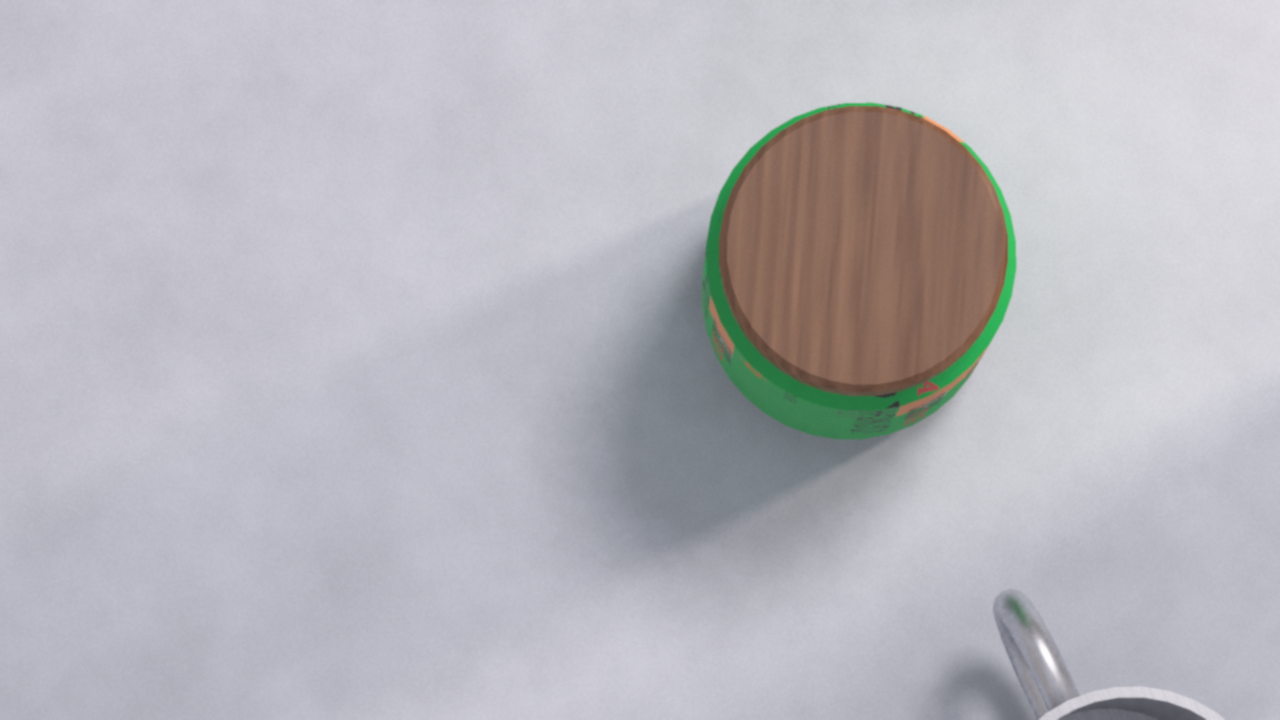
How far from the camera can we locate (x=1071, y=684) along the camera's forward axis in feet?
5.357

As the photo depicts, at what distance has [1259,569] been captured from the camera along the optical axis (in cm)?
171.1

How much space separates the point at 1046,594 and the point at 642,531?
12.1cm

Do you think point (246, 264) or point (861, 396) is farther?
point (246, 264)

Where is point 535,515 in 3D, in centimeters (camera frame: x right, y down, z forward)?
(-3.1, 4.6, 171.2)

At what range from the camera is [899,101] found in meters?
1.725

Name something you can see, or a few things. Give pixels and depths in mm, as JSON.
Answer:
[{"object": "mug", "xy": [1057, 681], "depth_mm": 1631}]

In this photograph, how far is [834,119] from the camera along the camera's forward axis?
1604 mm

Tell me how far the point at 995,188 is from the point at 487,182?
6.97 inches

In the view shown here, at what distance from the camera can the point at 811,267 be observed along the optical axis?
160.0 cm

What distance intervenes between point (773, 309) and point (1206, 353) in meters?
0.178

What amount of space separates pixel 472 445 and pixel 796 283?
0.508 ft

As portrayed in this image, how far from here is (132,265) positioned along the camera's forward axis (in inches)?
67.69

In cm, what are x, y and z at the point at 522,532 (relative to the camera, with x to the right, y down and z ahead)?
(-3.5, 5.1, 171.2)

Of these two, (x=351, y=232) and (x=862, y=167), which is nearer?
(x=862, y=167)

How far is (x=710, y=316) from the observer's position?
1660 millimetres

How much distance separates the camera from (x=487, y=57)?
5.662 feet

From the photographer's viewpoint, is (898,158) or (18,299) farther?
(18,299)
